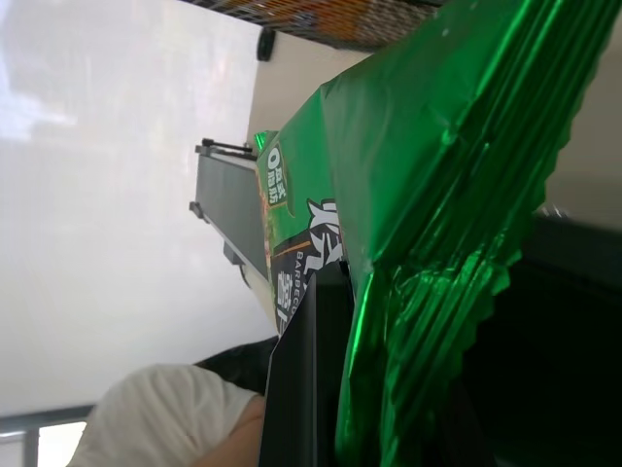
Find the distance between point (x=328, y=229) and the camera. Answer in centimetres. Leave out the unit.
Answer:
10.5
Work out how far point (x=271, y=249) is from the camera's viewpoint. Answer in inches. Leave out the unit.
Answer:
5.6
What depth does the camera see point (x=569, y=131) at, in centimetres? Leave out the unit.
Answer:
5.4
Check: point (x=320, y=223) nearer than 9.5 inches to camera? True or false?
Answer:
True
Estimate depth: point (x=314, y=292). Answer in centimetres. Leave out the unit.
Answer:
7.4
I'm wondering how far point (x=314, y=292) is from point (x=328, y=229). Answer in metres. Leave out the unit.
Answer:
0.034
